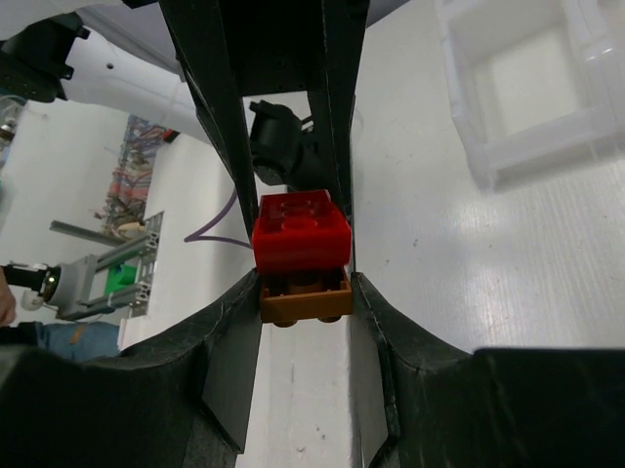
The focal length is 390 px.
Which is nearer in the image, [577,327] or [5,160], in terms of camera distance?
[577,327]

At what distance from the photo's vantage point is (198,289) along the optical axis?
70.3 cm

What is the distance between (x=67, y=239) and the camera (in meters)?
1.960

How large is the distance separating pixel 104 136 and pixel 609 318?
2516mm

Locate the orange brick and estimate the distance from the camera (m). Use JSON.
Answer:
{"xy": [305, 299], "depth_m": 0.129}

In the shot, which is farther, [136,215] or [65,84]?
[136,215]

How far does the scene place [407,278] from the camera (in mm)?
437

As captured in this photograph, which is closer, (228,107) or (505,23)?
(228,107)

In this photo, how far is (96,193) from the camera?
6.924 feet

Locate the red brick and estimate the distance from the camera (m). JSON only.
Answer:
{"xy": [301, 229], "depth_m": 0.126}

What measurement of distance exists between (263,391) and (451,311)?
0.286 m

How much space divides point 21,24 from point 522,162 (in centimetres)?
47.6

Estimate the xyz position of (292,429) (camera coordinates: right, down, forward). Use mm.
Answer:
(-34, 243, 469)

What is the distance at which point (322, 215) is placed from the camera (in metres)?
0.140

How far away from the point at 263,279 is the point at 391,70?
511 mm

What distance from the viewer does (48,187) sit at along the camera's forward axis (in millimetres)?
1981

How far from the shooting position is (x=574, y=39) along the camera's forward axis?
0.323 m

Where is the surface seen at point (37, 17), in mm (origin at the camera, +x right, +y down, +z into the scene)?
(-230, -175, 310)

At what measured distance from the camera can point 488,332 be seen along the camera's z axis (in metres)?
0.364
